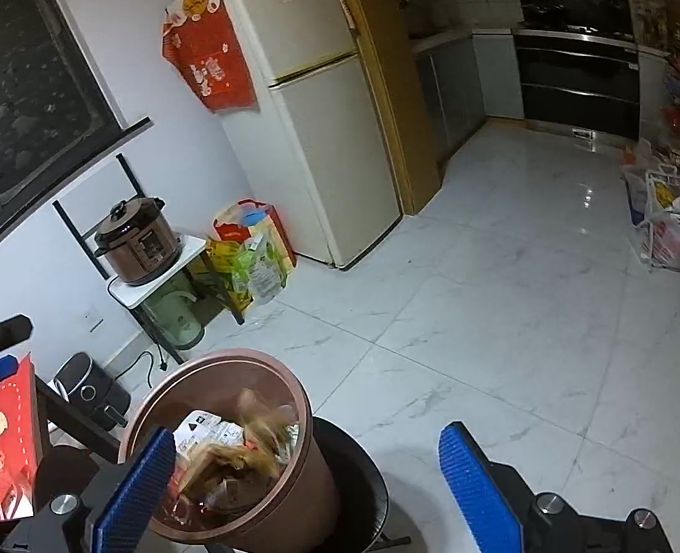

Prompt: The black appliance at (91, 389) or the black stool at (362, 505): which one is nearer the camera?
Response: the black stool

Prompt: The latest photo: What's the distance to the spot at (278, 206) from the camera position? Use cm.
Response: about 169.3 centimetres

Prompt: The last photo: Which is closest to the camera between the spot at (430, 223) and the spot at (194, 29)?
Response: the spot at (194, 29)

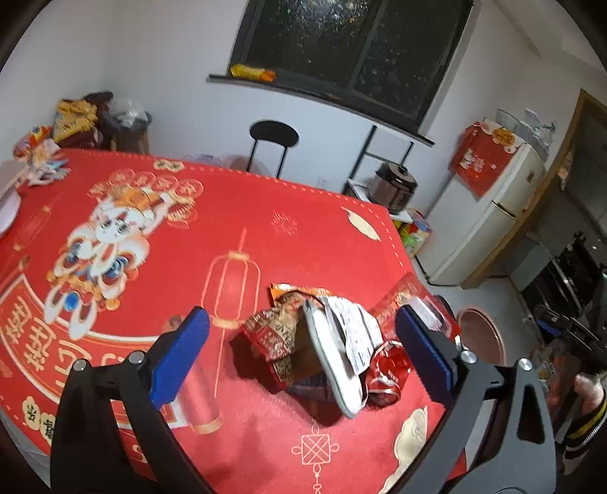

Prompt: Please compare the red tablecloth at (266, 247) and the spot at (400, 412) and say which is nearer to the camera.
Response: the spot at (400, 412)

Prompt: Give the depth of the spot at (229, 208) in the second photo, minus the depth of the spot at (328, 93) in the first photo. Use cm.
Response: -81.5 centimetres

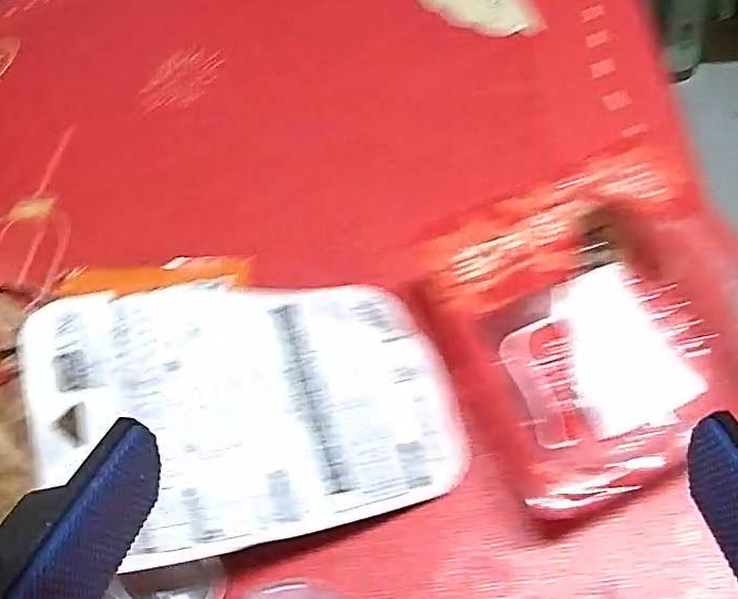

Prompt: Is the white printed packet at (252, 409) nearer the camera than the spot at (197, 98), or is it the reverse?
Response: the white printed packet at (252, 409)

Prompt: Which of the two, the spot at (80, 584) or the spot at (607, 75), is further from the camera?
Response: the spot at (607, 75)

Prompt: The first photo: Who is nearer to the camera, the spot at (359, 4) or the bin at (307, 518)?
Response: the bin at (307, 518)

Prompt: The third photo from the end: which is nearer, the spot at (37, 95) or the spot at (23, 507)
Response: the spot at (23, 507)

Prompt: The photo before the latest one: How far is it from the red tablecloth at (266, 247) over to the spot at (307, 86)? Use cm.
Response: about 122.4 centimetres

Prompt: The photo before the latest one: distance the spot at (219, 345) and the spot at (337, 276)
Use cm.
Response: about 26.4 centimetres

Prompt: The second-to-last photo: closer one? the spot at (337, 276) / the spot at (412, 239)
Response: the spot at (337, 276)

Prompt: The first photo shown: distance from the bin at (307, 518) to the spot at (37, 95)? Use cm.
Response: about 180.8 centimetres

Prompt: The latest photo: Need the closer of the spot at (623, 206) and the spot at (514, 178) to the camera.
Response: the spot at (623, 206)

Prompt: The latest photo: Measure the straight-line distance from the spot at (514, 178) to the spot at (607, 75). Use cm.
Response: about 10.8 centimetres

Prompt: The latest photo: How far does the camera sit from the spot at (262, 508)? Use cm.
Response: about 23.8 centimetres

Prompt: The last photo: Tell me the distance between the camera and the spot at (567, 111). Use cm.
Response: about 36.9 centimetres

